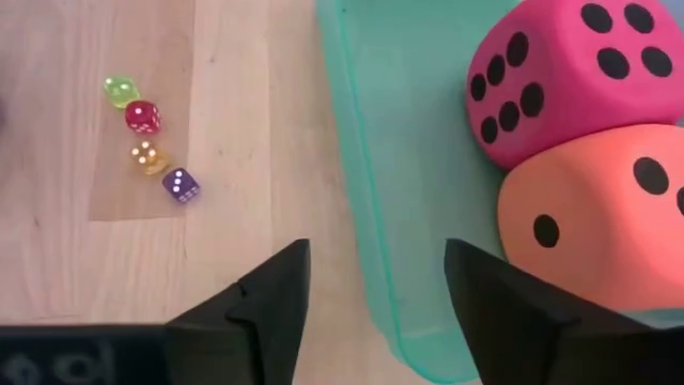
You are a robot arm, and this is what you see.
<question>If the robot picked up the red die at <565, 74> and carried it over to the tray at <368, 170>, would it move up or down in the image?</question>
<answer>Down.</answer>
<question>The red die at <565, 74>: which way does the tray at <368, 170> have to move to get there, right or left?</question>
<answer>Right.</answer>
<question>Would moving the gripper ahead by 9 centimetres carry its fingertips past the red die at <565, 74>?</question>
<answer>Yes.</answer>
